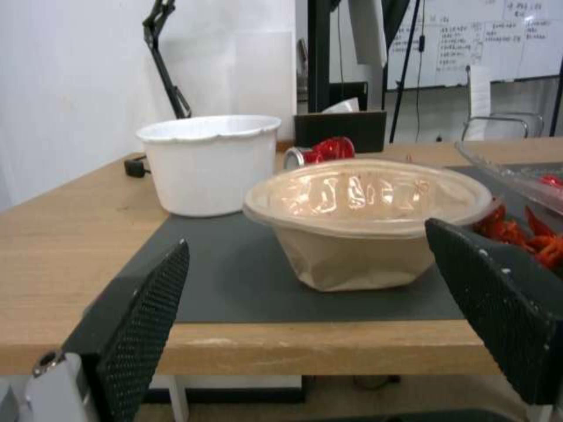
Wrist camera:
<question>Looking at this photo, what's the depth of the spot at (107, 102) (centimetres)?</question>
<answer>80.5 centimetres.</answer>
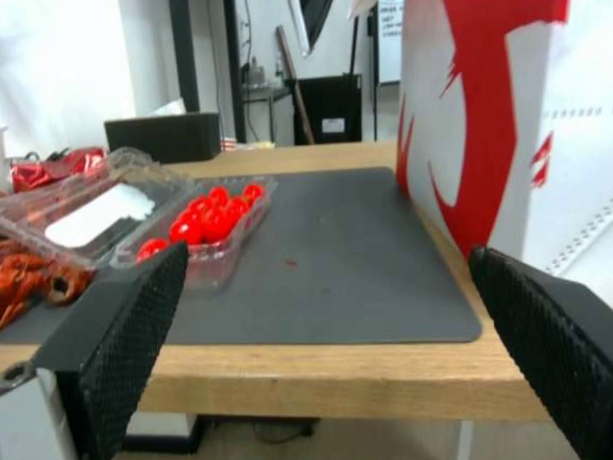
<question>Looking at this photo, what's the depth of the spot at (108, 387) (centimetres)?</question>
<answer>7.6 centimetres.</answer>
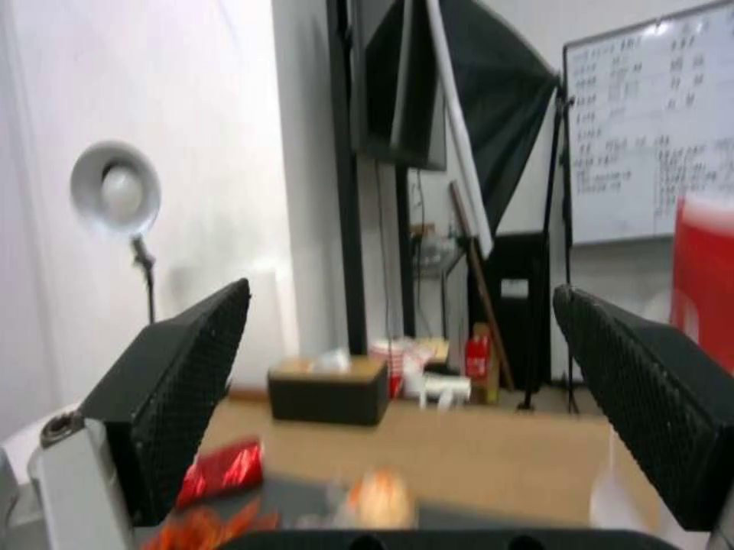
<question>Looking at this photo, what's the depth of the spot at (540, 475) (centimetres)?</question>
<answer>54.3 centimetres.</answer>
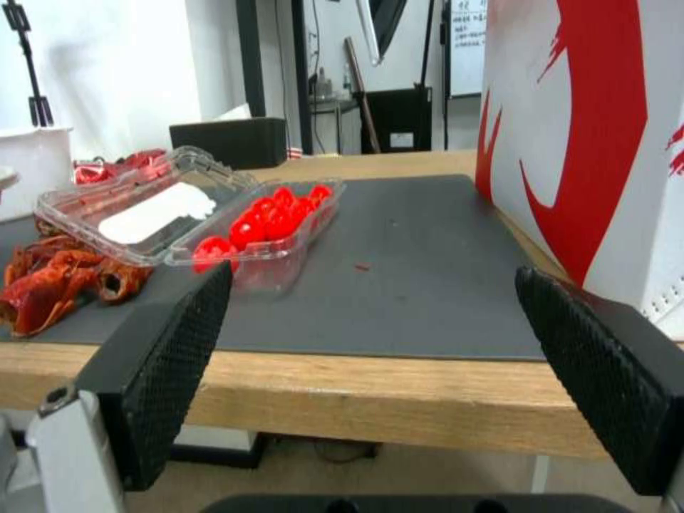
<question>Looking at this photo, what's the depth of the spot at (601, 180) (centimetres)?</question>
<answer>19.9 centimetres.</answer>
